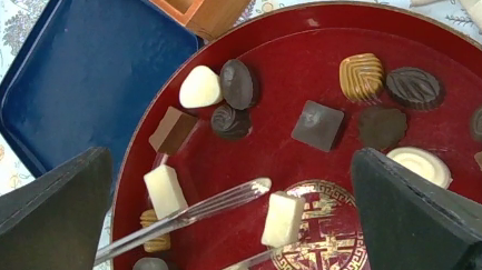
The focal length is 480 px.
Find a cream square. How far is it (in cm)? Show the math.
Pixel: (283, 218)
Edges: (278, 246), (289, 193)
Size in pixels = √((289 - 278)² + (246 - 193)²) = 54 px
Actual size ≈ 3.6 cm
Distance = focal length × actual size / size in pixels = 480 × 3.6 / 54 = 32.0 cm
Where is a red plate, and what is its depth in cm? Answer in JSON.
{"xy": [292, 55], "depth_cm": 34.4}
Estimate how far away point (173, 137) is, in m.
0.362
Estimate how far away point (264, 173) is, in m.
0.336
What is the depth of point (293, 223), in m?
0.312
